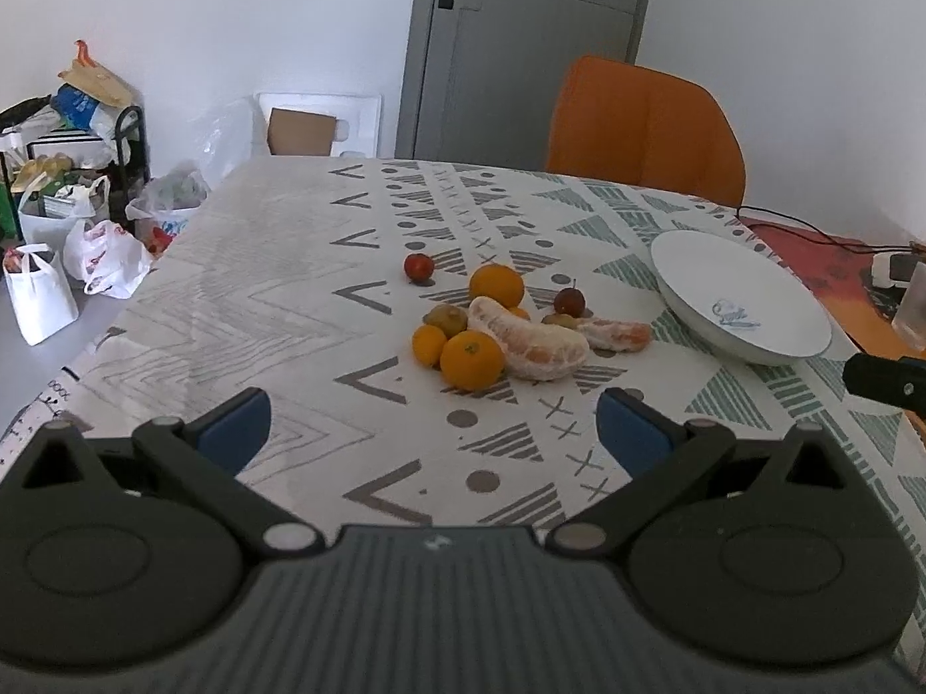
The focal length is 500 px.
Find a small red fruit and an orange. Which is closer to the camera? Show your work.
Small red fruit: pixel (417, 264), depth ≈ 38.8 cm
Orange: pixel (472, 360), depth ≈ 29.4 cm
Comparison: 29.4 < 38.8
Answer: orange
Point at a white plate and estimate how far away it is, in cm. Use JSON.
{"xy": [735, 297], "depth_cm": 43.6}
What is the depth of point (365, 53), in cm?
159.8
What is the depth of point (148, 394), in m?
0.25
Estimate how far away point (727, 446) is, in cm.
7.8
